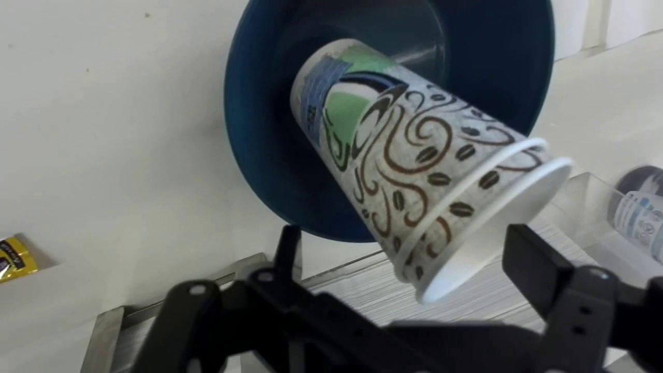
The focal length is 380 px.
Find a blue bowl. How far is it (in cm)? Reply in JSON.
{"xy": [475, 44], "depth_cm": 23.3}
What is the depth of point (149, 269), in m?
0.29
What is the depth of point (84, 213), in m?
0.25
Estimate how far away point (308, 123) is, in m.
0.20
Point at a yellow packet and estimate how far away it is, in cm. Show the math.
Pixel: (17, 262)
Edges: (7, 238), (19, 277)
Apparent span = sqrt((19 - 7)^2 + (277 - 238)^2) = 41 px
Real span ≈ 2.8 cm
Depth = focal length * real span / apparent span = 380 * 2.8 / 41 = 26.0 cm
